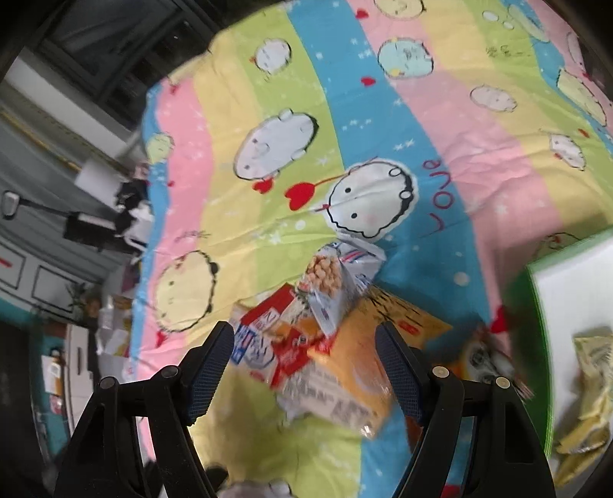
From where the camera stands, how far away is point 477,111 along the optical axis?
0.686ft

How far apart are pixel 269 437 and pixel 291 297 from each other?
153 millimetres

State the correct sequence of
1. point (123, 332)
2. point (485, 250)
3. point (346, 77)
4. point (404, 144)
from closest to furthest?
point (485, 250) → point (404, 144) → point (346, 77) → point (123, 332)

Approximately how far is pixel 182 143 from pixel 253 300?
40.3cm

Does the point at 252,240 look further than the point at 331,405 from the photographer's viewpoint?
Yes

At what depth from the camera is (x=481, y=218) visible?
0.177 metres

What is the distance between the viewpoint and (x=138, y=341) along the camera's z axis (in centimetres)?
32.6

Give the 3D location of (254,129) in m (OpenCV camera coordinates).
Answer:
(-0.097, -0.255, 0.396)

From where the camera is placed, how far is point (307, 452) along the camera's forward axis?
0.170 m

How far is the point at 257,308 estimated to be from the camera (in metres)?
0.226

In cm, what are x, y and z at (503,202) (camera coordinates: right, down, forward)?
(19.9, -6.0, 16.8)

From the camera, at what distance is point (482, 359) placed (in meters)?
0.109

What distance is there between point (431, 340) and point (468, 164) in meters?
0.192

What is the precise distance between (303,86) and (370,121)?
16.6cm

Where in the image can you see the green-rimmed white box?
(536,344)

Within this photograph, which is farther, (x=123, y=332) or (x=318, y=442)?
(x=123, y=332)

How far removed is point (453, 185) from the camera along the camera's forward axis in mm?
202

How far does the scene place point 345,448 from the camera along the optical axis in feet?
0.525
